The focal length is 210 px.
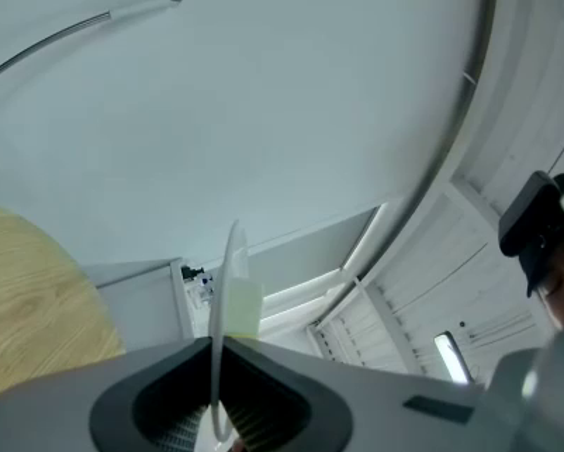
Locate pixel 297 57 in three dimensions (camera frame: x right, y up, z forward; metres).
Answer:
(0.073, 0.502, 0.560)

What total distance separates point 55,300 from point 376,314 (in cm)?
284.3

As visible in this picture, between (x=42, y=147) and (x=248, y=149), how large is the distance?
0.648 metres

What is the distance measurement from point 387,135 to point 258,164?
27.53 inches

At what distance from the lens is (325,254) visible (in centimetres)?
196.0

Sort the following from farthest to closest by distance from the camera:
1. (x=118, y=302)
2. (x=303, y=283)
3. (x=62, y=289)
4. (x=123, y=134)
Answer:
1. (x=303, y=283)
2. (x=118, y=302)
3. (x=123, y=134)
4. (x=62, y=289)

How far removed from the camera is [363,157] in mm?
1063

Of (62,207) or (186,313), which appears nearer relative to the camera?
(62,207)

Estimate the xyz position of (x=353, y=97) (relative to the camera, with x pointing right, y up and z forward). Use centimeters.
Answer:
(29.3, 48.4, 76.9)

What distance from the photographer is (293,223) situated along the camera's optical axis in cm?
121.7

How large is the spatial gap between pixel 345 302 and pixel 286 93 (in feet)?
9.631

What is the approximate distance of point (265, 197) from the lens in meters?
0.950

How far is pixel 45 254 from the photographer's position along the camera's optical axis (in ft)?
0.746

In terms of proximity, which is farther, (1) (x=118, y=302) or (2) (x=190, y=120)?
(1) (x=118, y=302)

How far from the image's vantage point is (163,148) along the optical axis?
1.818ft

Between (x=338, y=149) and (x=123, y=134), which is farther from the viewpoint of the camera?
(x=338, y=149)

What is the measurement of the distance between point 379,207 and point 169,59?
5.707 feet

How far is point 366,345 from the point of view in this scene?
2922 mm

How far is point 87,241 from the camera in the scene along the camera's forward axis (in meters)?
0.606

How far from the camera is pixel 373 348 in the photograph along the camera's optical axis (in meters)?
2.777

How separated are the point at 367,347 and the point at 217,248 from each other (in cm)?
294.3

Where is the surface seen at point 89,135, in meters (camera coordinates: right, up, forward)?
(-0.498, 0.260, 0.394)

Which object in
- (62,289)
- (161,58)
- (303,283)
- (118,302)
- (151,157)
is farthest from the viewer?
(303,283)
